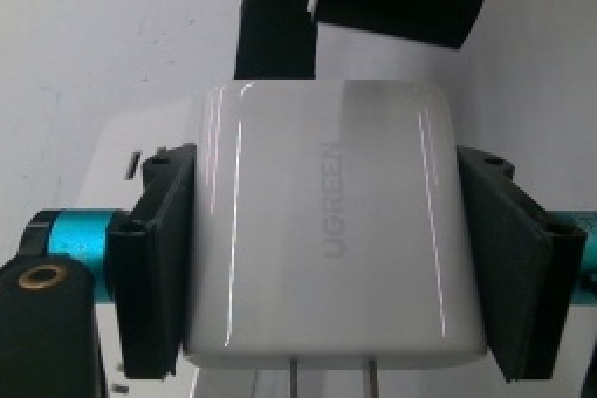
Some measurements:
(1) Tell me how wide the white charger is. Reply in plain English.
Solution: About 1.6 in, judging by the image.
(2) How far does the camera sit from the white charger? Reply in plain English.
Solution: It's 2.8 in away.
